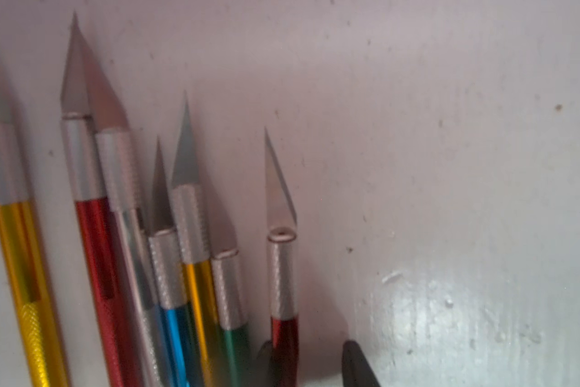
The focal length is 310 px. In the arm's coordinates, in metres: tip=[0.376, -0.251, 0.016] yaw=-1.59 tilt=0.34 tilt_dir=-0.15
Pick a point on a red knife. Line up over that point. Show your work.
Red knife: pixel (284, 345)
Where the gripper would land: (309, 356)
Gap right in the picture ≈ -0.007 m
Gap up in the picture ≈ 0.007 m
Picture right, in the arm's axes = (cos(yaw), sin(yaw)) = (cos(-1.59), sin(-1.59)) = (-0.019, -1.000)
Picture up, in the arm's axes = (-sin(yaw), cos(yaw)) = (1.000, -0.019)
Move = gap right * picture right + gap up * picture up = -0.007 * (-0.019, -1.000) + 0.007 * (1.000, -0.019) = (0.007, 0.007) m
New position = tip + move = (0.376, -0.251) + (0.007, 0.007) = (0.383, -0.244) m
Length of the move = sqrt(0.007^2 + 0.007^2) = 0.010 m
Lined up before the move (within 0.02 m)? 0.010 < 0.02, so yes
